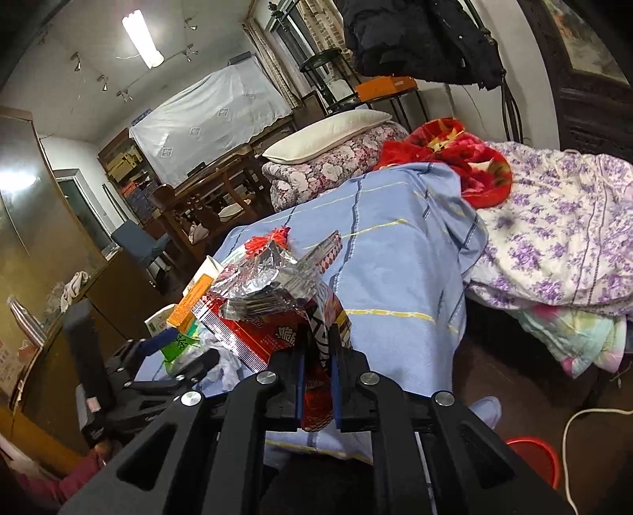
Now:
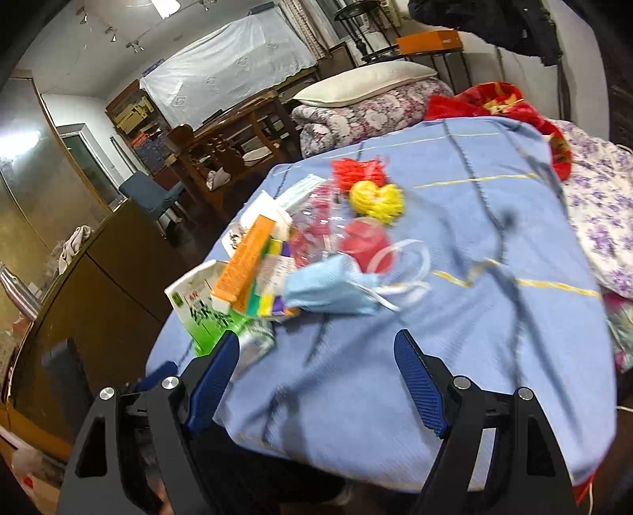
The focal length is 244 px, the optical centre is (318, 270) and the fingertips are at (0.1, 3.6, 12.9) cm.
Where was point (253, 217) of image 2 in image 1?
[199, 275]
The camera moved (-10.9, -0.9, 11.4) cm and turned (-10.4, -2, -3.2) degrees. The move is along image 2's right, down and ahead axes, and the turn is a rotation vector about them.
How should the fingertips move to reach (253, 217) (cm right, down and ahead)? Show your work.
Same point in image 1: (199, 275)
Lens distortion: too large to triangulate
Depth by eye ≈ 28.2 cm
Right of the camera ≈ -7.7 cm
Down from the camera ≈ -6.3 cm
From the fingertips = (right, down, depth) - fingertips = (-7.7, -6.3, 28.2) - (0.1, 3.6, 12.9) = (-7.8, -9.9, 15.3) cm
Between the fingers? no
